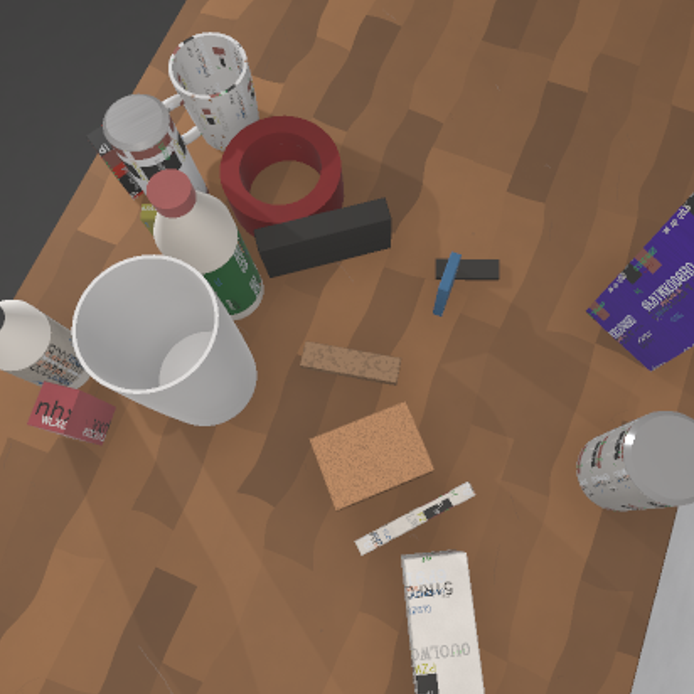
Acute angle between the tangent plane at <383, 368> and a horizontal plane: 0 deg
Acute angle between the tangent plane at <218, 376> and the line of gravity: 1 deg
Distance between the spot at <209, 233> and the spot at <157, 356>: 6.2 inches
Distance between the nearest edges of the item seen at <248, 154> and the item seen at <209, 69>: 0.4 inches
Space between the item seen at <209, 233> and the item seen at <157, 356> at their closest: 0.3 inches
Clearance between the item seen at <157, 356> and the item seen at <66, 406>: 1.5 inches
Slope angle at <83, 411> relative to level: 90 deg
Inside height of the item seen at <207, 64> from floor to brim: 3.4 inches
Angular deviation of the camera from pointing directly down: 16 deg
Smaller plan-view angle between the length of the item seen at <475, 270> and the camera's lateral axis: 1 deg
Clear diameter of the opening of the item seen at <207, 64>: 2.5 inches
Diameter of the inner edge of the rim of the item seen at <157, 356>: 3.7 inches
